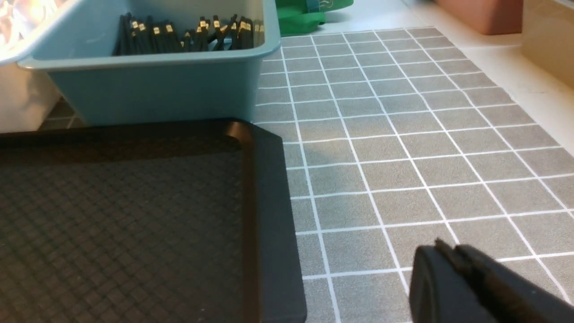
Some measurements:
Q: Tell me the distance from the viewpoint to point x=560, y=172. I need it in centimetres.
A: 37.0 cm
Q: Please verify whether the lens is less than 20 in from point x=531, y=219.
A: yes
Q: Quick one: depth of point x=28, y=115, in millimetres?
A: 407 mm
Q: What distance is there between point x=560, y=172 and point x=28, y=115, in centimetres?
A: 51.2 cm
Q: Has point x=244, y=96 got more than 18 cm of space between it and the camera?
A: yes
